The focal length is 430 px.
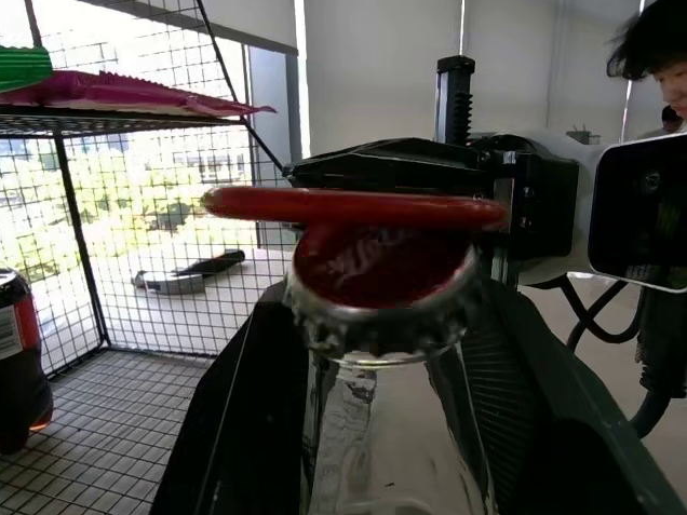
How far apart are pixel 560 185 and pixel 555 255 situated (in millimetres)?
24

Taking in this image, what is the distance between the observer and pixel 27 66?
136 mm

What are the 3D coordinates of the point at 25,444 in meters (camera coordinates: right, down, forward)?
(-0.214, 0.126, 0.284)

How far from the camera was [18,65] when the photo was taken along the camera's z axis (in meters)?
0.134

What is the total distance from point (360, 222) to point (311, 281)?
0.013 m

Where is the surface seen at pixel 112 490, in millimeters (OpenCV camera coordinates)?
(-133, 135, 244)

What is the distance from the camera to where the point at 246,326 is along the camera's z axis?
7.2cm

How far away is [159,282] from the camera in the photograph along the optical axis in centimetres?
58.2

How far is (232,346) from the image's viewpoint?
0.227ft

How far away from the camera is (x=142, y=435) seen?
0.291 m

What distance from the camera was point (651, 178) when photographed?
0.121m

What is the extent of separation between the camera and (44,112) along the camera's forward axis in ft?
0.581

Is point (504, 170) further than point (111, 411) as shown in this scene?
No

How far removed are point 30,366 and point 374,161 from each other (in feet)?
0.918

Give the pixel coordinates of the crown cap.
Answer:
[378, 290]

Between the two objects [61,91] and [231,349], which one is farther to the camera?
[61,91]

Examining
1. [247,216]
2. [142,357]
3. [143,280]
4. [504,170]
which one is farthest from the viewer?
[143,280]

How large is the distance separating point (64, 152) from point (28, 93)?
26.2 cm
